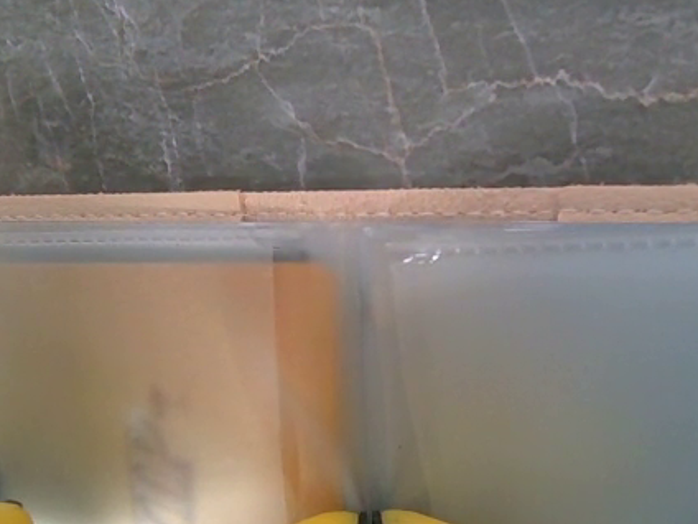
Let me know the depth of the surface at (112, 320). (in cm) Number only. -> 9.6
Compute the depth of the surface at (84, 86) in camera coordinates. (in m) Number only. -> 0.100
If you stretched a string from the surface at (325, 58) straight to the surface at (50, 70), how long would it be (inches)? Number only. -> 1.8
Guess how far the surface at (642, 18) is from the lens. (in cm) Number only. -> 7.6
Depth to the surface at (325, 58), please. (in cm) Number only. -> 8.8
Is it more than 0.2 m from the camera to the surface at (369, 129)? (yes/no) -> no
